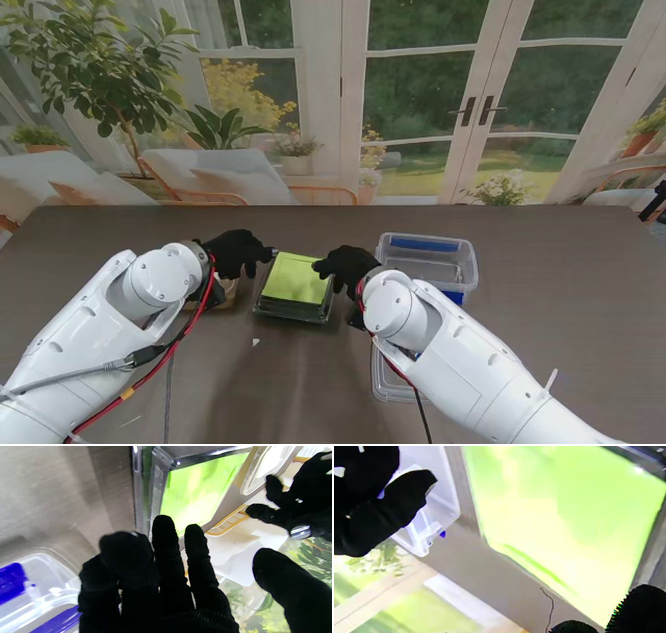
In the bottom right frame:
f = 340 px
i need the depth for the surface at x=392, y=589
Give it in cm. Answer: 58.3
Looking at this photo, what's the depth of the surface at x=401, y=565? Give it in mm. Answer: 630
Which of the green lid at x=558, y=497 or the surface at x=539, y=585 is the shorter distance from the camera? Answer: green lid at x=558, y=497
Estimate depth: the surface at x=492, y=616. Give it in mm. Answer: 489
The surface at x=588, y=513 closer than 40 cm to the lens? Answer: yes
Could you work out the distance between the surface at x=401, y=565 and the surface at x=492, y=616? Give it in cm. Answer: 22.0
